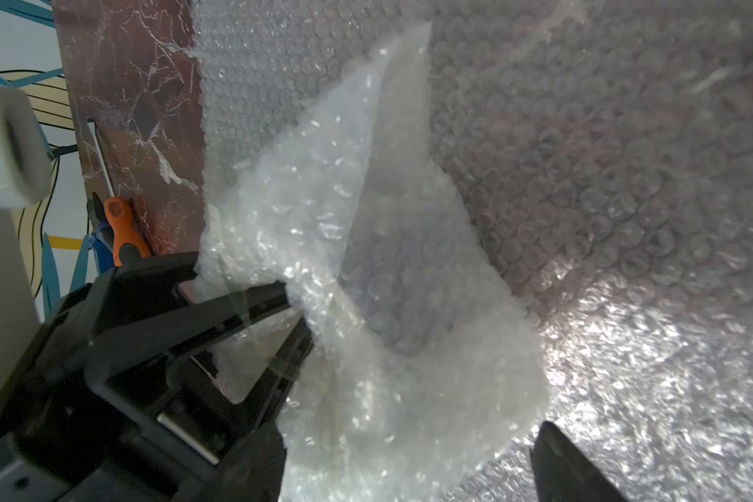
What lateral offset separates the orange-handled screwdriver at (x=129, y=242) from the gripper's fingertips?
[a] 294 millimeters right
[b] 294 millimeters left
b
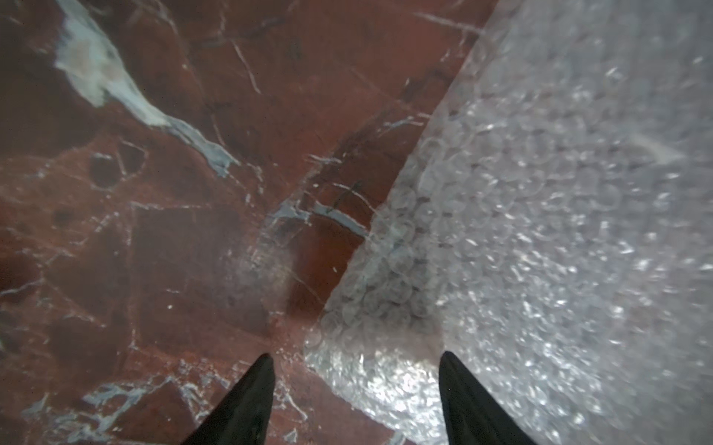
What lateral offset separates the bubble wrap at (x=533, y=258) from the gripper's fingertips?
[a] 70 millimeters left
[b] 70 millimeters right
b
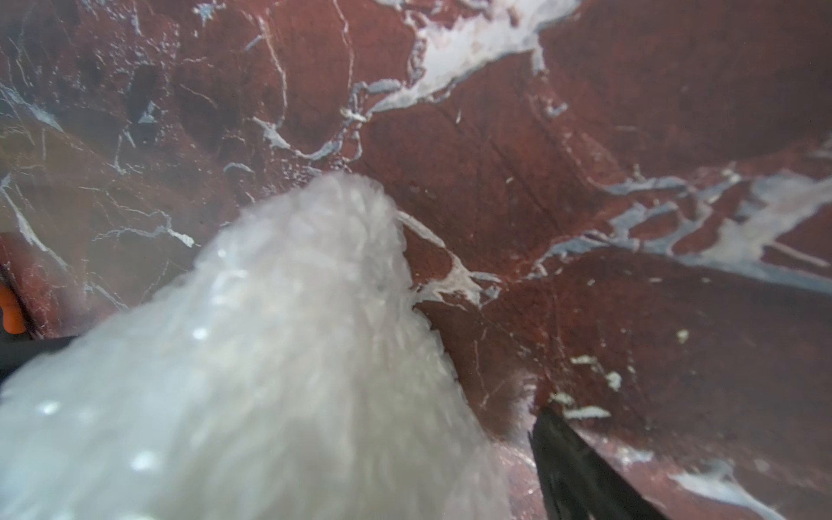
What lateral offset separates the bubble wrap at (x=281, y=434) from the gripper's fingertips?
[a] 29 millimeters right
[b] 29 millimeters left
b
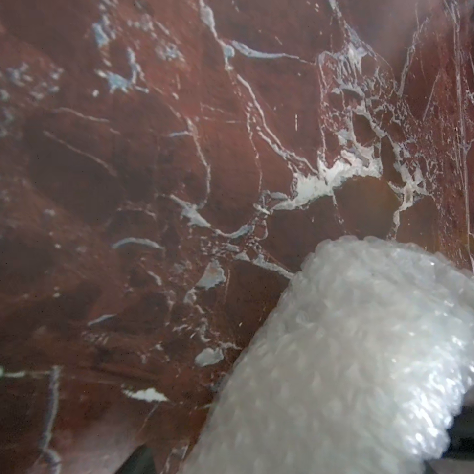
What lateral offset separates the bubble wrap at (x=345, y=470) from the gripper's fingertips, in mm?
19 millimeters right
